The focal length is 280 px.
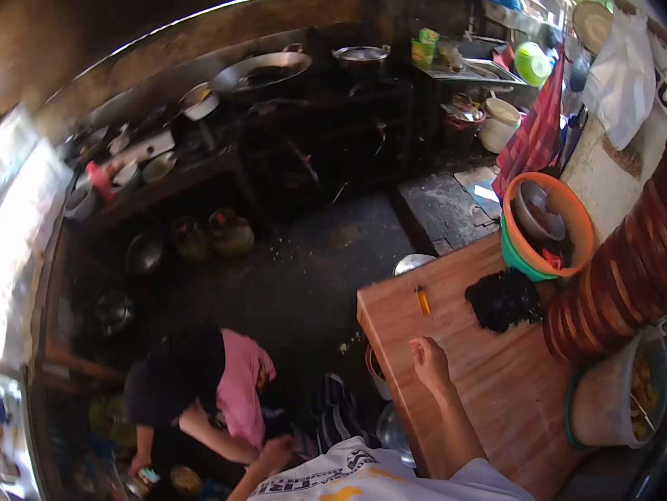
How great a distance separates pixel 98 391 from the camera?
0.952 meters

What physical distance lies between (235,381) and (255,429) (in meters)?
0.187

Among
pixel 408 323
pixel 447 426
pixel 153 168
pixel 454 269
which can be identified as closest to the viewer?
pixel 447 426

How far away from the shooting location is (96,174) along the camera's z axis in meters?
1.008

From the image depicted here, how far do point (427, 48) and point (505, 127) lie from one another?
2.786 feet

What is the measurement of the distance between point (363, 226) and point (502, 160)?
41.97 inches

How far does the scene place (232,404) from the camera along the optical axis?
678 mm

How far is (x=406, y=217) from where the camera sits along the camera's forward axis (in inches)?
74.04

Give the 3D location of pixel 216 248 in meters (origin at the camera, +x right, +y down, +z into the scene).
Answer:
(-0.742, -0.014, 1.655)

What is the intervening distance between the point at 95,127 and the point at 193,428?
194.9cm

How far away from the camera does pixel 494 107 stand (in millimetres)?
1834

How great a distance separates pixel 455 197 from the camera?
1.930 m

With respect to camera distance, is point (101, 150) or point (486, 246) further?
point (101, 150)

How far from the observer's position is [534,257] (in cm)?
56.9

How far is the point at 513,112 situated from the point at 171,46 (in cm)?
259.6

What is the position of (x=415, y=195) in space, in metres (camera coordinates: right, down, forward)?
(0.613, -0.401, 1.958)

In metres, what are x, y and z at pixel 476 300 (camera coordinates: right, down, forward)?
(0.395, 0.134, 0.681)

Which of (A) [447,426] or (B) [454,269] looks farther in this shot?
(B) [454,269]

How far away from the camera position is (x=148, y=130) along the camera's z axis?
4.020ft

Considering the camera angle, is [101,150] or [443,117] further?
[443,117]

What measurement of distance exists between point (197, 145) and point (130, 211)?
2.389 feet

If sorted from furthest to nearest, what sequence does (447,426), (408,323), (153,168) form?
1. (153,168)
2. (408,323)
3. (447,426)

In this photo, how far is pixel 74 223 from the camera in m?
0.991
